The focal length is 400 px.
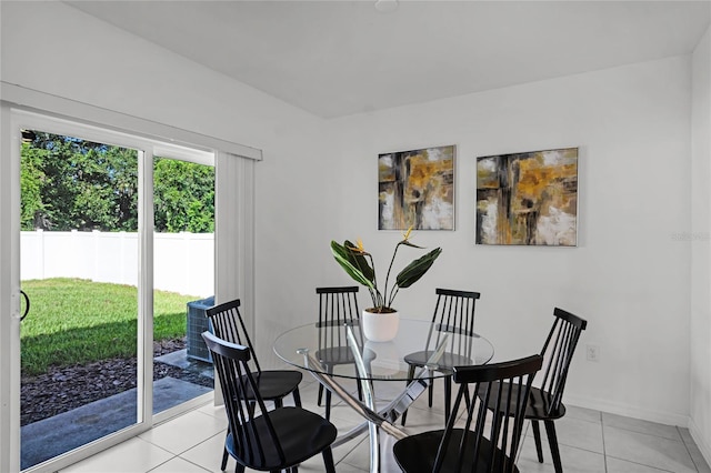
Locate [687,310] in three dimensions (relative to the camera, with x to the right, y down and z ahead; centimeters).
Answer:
(237, 53, 285)

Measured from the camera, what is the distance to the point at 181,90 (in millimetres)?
2846

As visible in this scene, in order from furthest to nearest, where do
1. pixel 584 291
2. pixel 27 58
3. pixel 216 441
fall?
pixel 584 291 > pixel 216 441 > pixel 27 58

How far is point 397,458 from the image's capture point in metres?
1.67

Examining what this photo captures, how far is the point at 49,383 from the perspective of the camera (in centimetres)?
232

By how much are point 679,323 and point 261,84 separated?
3.71m

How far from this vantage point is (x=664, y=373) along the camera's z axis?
9.55ft

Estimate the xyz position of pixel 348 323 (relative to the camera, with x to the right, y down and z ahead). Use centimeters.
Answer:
(-5, 65, 296)

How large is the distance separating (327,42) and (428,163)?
1554 mm

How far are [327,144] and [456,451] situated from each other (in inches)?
132

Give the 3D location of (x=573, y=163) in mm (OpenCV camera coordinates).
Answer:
(1737, -579, 3176)

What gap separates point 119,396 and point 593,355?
11.5 feet

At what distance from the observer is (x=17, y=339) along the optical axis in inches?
83.6

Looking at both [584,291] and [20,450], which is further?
[584,291]

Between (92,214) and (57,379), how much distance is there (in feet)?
3.28

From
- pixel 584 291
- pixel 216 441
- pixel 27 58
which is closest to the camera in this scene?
pixel 27 58

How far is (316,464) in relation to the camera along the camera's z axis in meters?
2.40

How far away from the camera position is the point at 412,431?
2.78m

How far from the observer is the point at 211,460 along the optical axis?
2.45 metres

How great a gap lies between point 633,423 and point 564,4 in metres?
2.88

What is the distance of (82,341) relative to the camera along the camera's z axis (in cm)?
248

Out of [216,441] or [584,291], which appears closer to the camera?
[216,441]

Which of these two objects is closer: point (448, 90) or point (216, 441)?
point (216, 441)
